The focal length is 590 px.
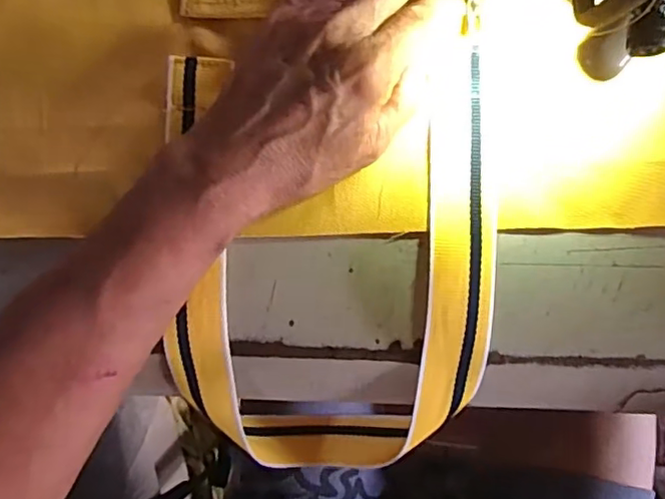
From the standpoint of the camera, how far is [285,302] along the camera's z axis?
31.1 centimetres

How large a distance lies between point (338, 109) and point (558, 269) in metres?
0.142

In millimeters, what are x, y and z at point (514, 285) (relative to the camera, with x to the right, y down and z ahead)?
(94, 18, 301)

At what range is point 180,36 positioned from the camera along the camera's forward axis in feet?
1.013

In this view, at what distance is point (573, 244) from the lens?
0.987 ft

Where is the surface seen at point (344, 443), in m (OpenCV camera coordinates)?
(0.008, 0.130, 0.397)

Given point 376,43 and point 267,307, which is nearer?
point 376,43

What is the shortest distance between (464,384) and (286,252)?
0.117 m

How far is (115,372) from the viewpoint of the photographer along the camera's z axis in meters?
0.277

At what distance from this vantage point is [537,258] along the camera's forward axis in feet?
0.989

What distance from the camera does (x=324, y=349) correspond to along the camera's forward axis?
0.310m

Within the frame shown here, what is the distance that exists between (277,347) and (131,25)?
0.601 feet

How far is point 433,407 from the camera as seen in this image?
0.316 m

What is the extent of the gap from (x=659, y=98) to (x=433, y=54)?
0.390 feet

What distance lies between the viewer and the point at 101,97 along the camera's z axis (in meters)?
0.312

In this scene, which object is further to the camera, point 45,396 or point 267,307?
point 267,307

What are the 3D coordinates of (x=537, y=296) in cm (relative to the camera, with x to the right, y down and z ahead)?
(10.6, 2.4, 30.2)

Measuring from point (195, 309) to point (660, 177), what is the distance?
0.248 m

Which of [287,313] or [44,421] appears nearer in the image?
[44,421]

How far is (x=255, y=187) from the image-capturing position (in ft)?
0.875

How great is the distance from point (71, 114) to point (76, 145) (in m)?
0.016
